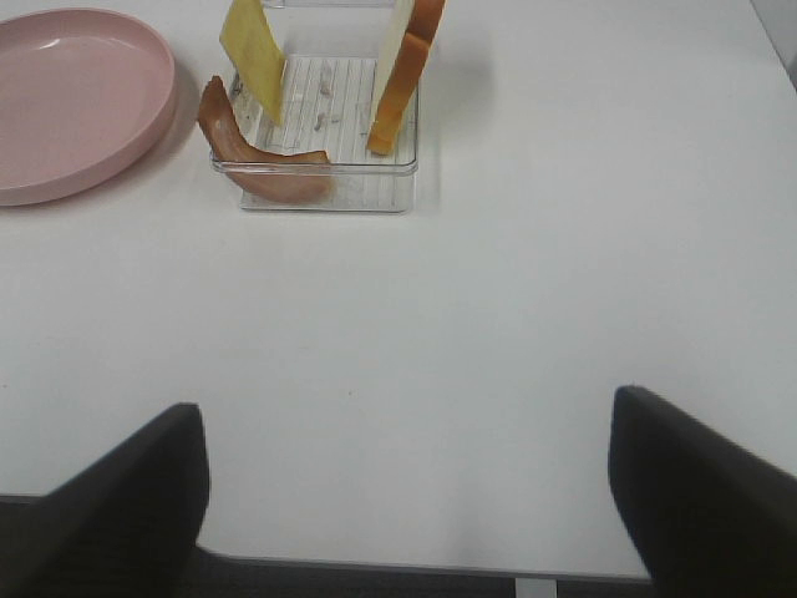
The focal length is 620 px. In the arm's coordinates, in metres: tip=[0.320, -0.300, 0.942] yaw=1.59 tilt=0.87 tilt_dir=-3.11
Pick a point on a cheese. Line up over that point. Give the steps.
Cheese: at (247, 40)
Spot straight below the gripper: (395, 550)
Gap right in the image ~ -0.108 m
Gap up in the image ~ 0.339 m
Image right, in the arm's axes = (cos(yaw), sin(yaw)) = (cos(1.59), sin(1.59)) = (-0.019, 1.000)
Image up, in the arm's axes = (-sin(yaw), cos(yaw)) = (-1.000, -0.019)
Move = gap right * image right + gap up * image up = -0.108 * (-0.019, 1.000) + 0.339 * (-1.000, -0.019) = (-0.337, -0.114) m
Goal = tip + move = (0.320, -0.300) + (-0.337, -0.114) = (-0.017, -0.414) m
Distance to move = sqrt((-0.337)**2 + (-0.114)**2) = 0.356 m
Lined up already (within 0.02 m)? 0.356 >= 0.02, so no
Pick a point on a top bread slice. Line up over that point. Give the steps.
Top bread slice: at (405, 77)
Spot straight below the gripper: (395, 550)
Gap right in the image ~ 0.006 m
Gap up in the image ~ 0.277 m
Image right, in the arm's axes = (cos(yaw), sin(yaw)) = (cos(1.59), sin(1.59)) = (-0.019, 1.000)
Image up, in the arm's axes = (-sin(yaw), cos(yaw)) = (-1.000, -0.019)
Move = gap right * image right + gap up * image up = 0.006 * (-0.019, 1.000) + 0.277 * (-1.000, -0.019) = (-0.277, 0.001) m
Goal = tip + move = (0.320, -0.300) + (-0.277, 0.001) = (0.043, -0.299) m
Distance to move = sqrt((-0.277)**2 + 0.001**2) = 0.277 m
Lined up already (within 0.02 m)? 0.277 >= 0.02, so no
